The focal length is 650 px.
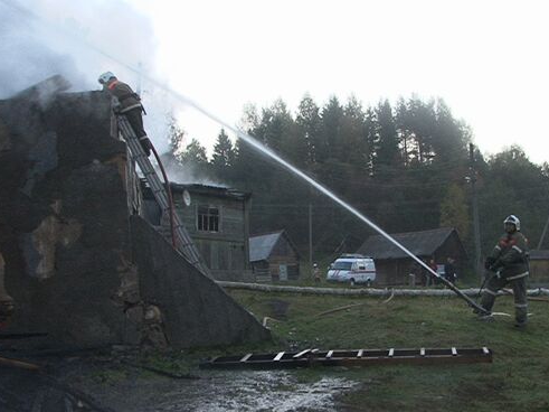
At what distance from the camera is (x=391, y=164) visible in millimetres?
70250

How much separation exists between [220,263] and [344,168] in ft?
114

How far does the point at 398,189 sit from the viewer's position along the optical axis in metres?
67.1

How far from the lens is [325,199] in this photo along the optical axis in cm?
6745

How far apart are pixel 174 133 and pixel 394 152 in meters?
55.9

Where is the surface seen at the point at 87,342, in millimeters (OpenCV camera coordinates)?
(-2008, 1464, 7065)

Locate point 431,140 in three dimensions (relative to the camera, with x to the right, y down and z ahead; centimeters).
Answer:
(1786, -746, 7309)

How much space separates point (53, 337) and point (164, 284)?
1.33m

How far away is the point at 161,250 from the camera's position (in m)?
7.65

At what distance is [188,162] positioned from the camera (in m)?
57.8

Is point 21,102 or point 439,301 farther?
point 439,301

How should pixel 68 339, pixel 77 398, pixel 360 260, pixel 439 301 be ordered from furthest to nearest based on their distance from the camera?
pixel 360 260, pixel 439 301, pixel 68 339, pixel 77 398

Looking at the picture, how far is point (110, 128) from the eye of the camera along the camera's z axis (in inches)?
300

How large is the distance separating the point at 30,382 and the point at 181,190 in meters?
23.4

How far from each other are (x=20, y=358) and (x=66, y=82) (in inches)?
141

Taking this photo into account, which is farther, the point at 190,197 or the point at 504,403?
the point at 190,197

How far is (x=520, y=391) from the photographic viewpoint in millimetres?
5743

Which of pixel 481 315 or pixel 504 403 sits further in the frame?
pixel 481 315

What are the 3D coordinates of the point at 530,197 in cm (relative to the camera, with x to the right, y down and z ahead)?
(2943, -96, 7314)

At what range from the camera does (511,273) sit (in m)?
9.81

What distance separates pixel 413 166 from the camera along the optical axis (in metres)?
70.6

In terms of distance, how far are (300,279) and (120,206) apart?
42.6 meters

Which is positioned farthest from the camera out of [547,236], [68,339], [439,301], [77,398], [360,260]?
[547,236]
